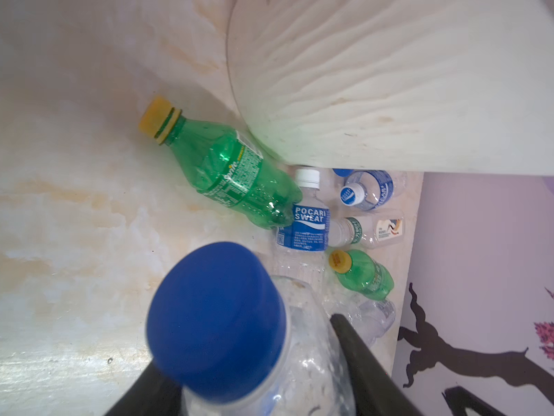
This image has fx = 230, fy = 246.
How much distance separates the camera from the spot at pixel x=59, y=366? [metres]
around 0.166 m
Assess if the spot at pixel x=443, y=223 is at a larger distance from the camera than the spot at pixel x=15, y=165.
yep
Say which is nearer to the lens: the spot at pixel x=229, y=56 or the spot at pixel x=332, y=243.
the spot at pixel x=229, y=56
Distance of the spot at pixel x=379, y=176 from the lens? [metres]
around 0.375 m
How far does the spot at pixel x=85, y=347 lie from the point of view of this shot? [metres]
around 0.176 m
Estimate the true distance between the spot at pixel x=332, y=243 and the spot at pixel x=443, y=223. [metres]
around 0.516 m
